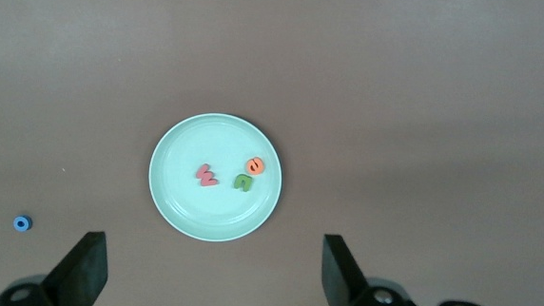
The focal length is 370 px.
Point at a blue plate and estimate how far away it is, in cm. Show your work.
Location: (219, 212)
Edges: (149, 177), (281, 177)
Apparent span = 281 - 149 = 132 px
True span ≈ 19.7 cm
Distance from the camera = focal length × true span / apparent span = 370 × 19.7 / 132 = 55.2 cm
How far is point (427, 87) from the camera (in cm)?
54.3
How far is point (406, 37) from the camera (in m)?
0.535
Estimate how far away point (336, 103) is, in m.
0.551
